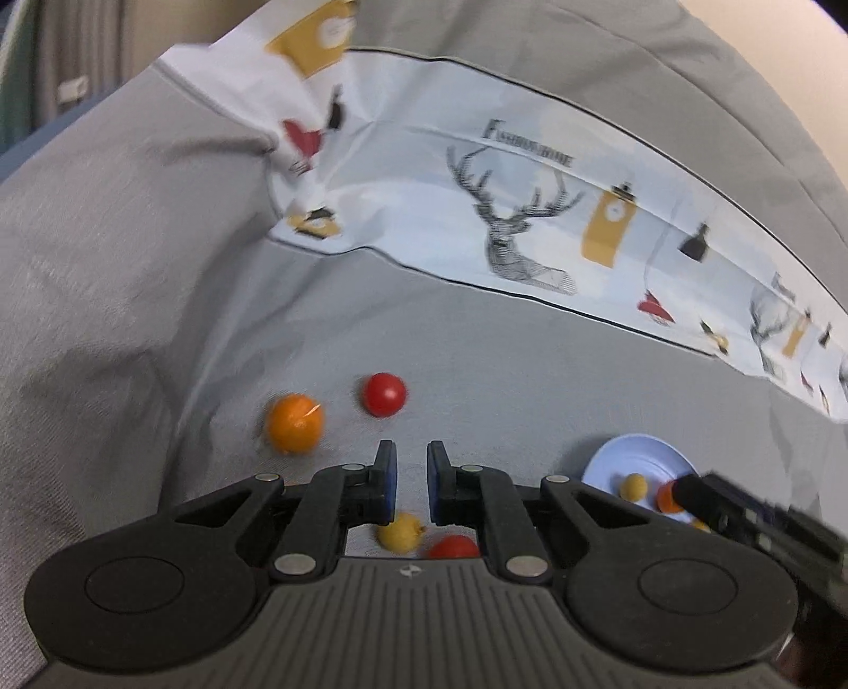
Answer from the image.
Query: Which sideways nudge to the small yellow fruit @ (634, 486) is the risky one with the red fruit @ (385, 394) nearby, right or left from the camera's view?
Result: left
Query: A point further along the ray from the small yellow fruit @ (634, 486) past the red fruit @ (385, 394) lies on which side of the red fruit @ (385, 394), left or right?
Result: left
